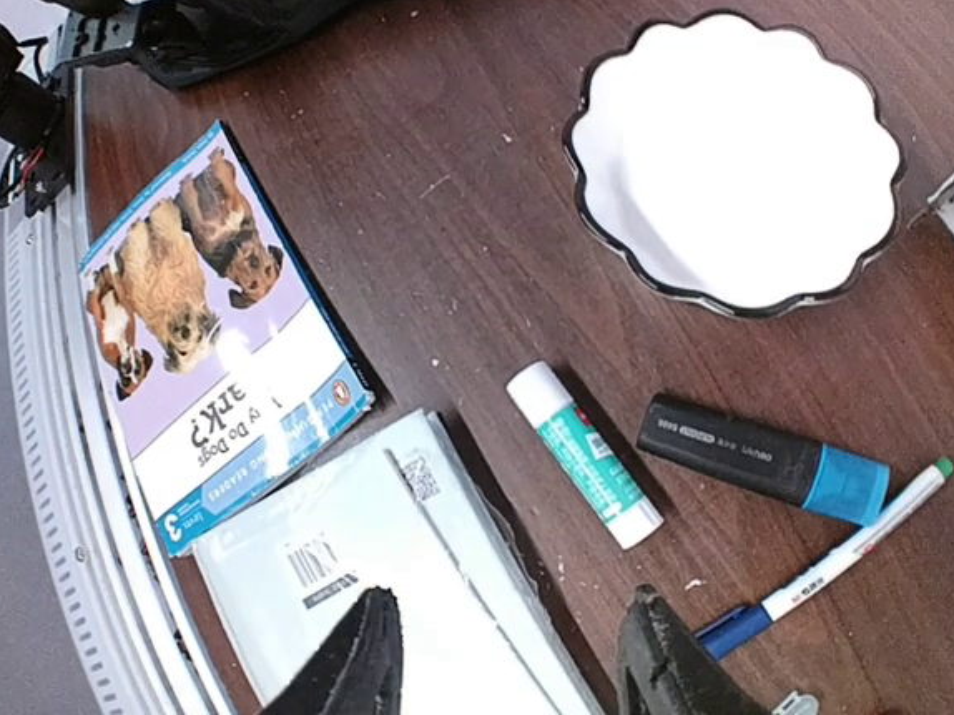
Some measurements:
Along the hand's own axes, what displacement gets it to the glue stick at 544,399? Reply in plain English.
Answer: The hand-frame displacement from the fingertips to the glue stick at 544,399 is 16 mm to the right, 32 mm down and 124 mm forward.
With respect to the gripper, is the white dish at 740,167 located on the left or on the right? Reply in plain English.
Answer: Right, as far as I can tell.
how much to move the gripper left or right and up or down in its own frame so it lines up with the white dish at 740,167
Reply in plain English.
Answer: Move the gripper 95 mm to the right and 57 mm up.
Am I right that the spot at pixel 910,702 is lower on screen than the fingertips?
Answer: Yes.
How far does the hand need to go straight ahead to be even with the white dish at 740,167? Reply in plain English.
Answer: 151 mm forward.
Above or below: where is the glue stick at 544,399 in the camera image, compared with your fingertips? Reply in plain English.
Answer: The glue stick at 544,399 appears above the fingertips in the camera image.
